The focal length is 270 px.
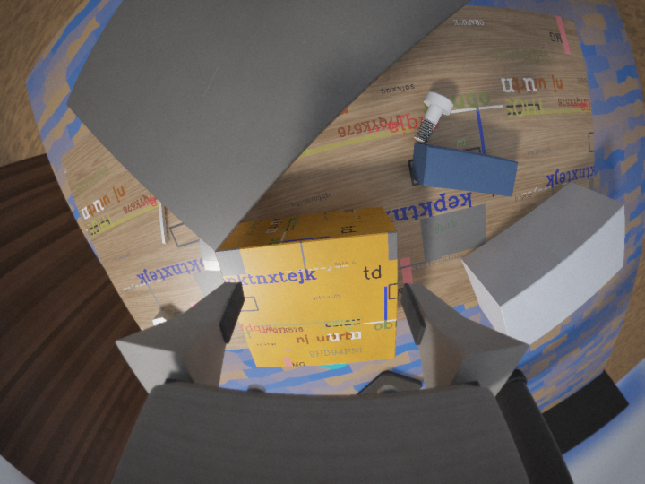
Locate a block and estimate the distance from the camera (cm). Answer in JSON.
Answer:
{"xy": [462, 169], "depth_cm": 18.1}

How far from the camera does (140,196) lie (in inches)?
9.09

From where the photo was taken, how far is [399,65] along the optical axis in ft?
0.596

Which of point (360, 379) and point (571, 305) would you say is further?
point (360, 379)

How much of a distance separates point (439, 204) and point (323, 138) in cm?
11.6

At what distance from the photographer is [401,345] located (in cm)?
29.8

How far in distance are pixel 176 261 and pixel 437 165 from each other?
0.261 meters

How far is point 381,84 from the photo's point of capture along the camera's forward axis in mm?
189

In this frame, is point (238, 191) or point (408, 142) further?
point (408, 142)

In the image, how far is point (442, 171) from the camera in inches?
7.17

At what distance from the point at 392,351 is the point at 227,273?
0.154 metres

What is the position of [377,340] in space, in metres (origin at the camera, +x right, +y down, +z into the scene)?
(0.046, 0.082, 0.216)

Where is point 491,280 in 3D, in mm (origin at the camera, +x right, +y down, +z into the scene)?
(144, 33, 201)

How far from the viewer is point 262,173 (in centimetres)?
14.0

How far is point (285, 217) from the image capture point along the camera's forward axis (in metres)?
0.236

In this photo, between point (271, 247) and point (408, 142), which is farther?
point (408, 142)

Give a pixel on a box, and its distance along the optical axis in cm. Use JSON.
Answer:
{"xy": [316, 287], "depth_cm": 19.6}

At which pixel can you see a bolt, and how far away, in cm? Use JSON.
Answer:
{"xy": [433, 115], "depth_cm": 18.2}

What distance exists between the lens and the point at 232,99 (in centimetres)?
12.4

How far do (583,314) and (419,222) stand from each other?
1.187 feet
